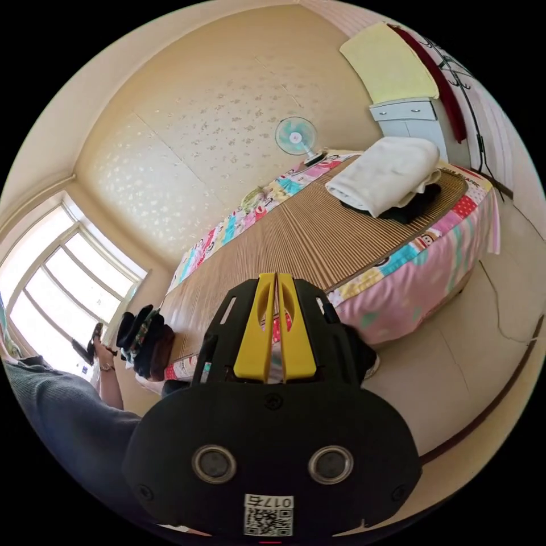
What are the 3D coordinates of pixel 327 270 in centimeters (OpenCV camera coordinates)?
(17.6, -2.8, 48.4)

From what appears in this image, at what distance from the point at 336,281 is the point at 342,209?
38.2cm

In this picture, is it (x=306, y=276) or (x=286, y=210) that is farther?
(x=286, y=210)

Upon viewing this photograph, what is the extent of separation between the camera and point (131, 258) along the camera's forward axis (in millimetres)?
1762

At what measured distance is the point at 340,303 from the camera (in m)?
0.395

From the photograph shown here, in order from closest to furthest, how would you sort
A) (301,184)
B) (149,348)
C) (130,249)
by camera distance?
1. (149,348)
2. (301,184)
3. (130,249)

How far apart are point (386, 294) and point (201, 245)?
6.305ft

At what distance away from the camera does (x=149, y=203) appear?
160.9 cm

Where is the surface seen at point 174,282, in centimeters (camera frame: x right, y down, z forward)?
(-109.2, 4.0, 160.9)

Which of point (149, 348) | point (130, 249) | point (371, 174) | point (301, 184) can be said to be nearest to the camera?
point (371, 174)

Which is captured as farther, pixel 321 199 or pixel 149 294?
pixel 149 294

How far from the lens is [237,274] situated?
827mm

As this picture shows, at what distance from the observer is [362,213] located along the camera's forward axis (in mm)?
536

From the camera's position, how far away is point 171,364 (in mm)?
700

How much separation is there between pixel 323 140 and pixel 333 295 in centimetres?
190.5

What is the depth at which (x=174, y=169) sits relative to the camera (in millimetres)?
1413

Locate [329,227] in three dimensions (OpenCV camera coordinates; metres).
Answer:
(0.233, -0.210, 0.608)

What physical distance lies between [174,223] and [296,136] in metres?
1.798

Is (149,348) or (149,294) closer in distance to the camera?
(149,348)

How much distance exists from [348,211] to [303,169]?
1093mm

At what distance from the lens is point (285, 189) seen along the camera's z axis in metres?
1.244

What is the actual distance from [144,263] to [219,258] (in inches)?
66.69

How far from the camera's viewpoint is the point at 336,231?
568 millimetres
